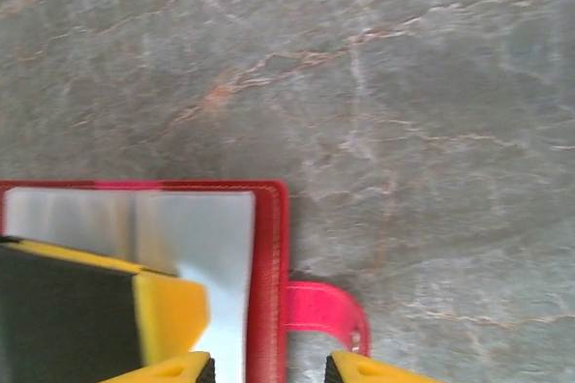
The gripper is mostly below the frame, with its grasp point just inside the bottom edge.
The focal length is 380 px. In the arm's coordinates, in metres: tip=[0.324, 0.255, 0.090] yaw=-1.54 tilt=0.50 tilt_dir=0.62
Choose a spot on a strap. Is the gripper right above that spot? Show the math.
Strap: pixel (319, 307)
Going straight down, the gripper lands at: (317, 302)
Offset right in the picture ≈ 0.001 m
Offset up in the picture ≈ -0.002 m
Picture right, in the arm's axes = (cos(yaw), sin(yaw)) = (cos(-1.54), sin(-1.54)) = (0.031, -1.000)
Picture up, in the arm's axes = (-sin(yaw), cos(yaw)) = (1.000, 0.031)
Move = offset right × picture right + offset up × picture up = 0.001 × (0.031, -1.000) + (-0.002) × (1.000, 0.031) = (-0.002, -0.001) m
Target = tip + move = (0.324, 0.255) + (-0.002, -0.001) = (0.322, 0.254) m
Distance to move = √((-0.002)² + (-0.001)²) = 0.002 m
Lined up (within 0.02 m)? 0.002 < 0.02, so yes
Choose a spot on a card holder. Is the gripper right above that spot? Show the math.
Card holder: pixel (283, 306)
Going straight down, the gripper lands at: (317, 302)
Offset right in the picture ≈ -0.014 m
Offset up in the picture ≈ -0.002 m
Picture right, in the arm's axes = (cos(yaw), sin(yaw)) = (cos(-1.54), sin(-1.54)) = (0.031, -1.000)
Picture up, in the arm's axes = (-sin(yaw), cos(yaw)) = (1.000, 0.031)
Move = offset right × picture right + offset up × picture up = -0.014 × (0.031, -1.000) + (-0.002) × (1.000, 0.031) = (-0.002, 0.014) m
Target = tip + move = (0.324, 0.255) + (-0.002, 0.014) = (0.322, 0.269) m
Distance to move = √((-0.002)² + 0.014²) = 0.014 m
Lined up (within 0.02 m)? 0.014 < 0.02, so yes
